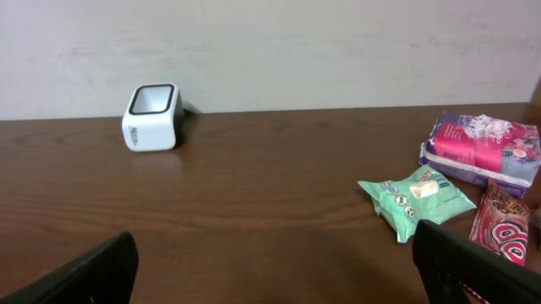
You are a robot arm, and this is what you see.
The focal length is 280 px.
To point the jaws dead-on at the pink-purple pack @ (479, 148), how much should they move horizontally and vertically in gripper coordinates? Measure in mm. Aligning the claw with the pink-purple pack @ (479, 148) in the gripper's frame takes 274 millimetres right and 72 millimetres down.
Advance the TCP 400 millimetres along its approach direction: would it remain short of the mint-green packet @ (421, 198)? no
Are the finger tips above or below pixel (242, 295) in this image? In the image, the finger tips are above pixel (242, 295).
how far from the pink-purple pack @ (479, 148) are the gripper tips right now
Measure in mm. About 380 millimetres straight-line.
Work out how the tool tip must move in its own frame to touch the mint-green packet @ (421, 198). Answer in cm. Move the gripper 17.1 centimetres right, 10.4 centimetres down and 18.6 centimetres forward.
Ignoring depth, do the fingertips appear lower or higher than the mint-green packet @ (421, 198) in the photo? The fingertips are lower in the photo.
